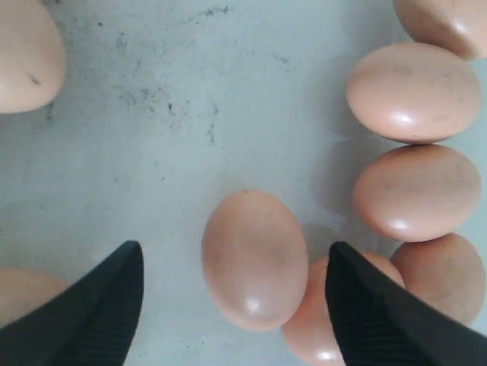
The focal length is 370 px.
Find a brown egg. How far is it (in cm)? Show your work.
Position in the image: (418, 192)
Edges: (353, 193), (480, 193)
Size in the image = 480 - 353 = 127 px
Physical size ≈ 5.6 cm
Depth = focal length × physical size / size in the image = 370 × 5.6 / 127 = 16.3 cm
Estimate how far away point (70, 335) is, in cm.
6.8
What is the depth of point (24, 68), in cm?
11.0
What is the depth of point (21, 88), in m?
0.112
